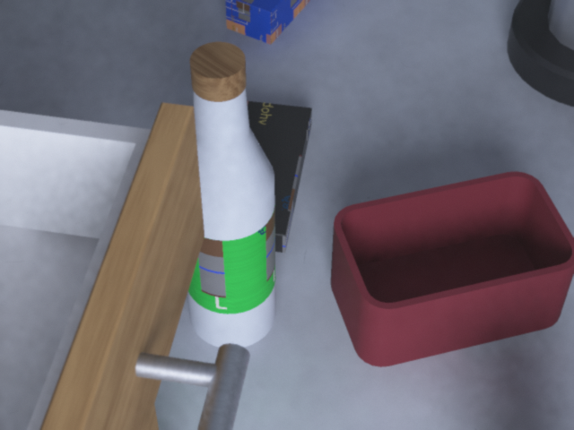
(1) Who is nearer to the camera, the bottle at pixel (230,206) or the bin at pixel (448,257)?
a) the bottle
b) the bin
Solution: a)
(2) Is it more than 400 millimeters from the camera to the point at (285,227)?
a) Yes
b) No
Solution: a)
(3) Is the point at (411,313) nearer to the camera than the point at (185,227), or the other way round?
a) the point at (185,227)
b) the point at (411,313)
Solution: a)
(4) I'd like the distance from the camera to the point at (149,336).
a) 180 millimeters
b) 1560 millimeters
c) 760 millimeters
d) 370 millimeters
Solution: d)
